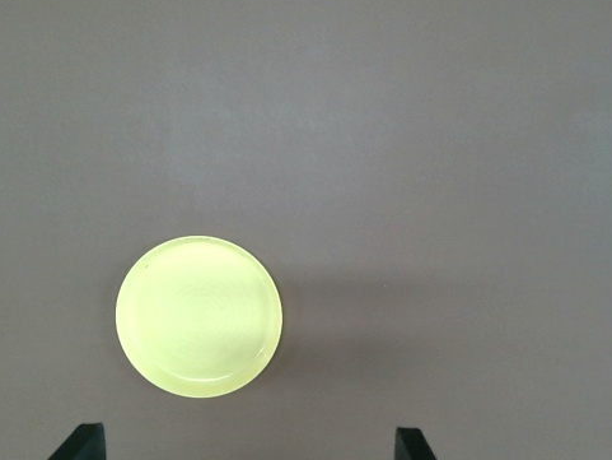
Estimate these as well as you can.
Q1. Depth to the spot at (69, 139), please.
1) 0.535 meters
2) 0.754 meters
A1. 1)

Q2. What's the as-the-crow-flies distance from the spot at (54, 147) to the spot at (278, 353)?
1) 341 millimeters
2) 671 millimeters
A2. 1)

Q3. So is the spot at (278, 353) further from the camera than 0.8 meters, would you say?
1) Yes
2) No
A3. 2)

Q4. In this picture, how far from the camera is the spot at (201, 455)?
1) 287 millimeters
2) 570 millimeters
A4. 2)

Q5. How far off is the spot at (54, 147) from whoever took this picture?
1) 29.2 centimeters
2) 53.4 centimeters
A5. 2)

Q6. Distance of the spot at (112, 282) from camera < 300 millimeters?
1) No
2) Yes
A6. 1)

